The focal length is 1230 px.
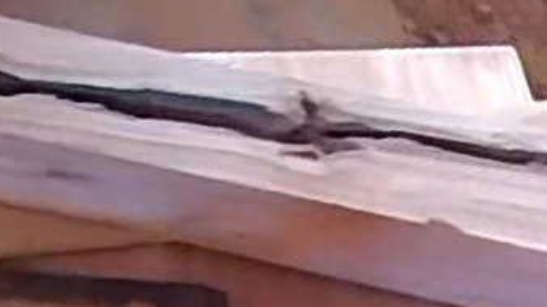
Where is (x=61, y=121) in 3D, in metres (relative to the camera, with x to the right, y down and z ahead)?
(-0.086, -0.013, 0.497)

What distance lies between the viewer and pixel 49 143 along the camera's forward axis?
0.50 m

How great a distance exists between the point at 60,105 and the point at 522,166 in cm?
19.1

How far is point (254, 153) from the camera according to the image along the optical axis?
19.81 inches

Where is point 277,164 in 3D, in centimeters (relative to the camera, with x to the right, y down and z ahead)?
(0.2, 0.5, 50.0)

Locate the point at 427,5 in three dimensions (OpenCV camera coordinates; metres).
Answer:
(0.179, -0.173, 1.461)

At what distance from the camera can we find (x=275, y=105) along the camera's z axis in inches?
20.45

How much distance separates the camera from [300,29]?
1422 millimetres

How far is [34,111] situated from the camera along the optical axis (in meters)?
0.50

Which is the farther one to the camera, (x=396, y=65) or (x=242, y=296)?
(x=396, y=65)

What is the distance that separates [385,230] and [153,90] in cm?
11.2

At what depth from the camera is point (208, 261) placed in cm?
54.8

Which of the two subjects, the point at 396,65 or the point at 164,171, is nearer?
the point at 164,171

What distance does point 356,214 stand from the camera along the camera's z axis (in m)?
0.51

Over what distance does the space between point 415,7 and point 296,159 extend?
0.98 m

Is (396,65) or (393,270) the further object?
(396,65)

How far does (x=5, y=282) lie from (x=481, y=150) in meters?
0.21

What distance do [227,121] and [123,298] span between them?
0.09 meters

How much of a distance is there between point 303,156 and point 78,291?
116 millimetres

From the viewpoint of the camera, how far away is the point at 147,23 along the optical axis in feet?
4.51

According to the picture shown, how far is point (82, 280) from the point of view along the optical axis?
0.54 meters
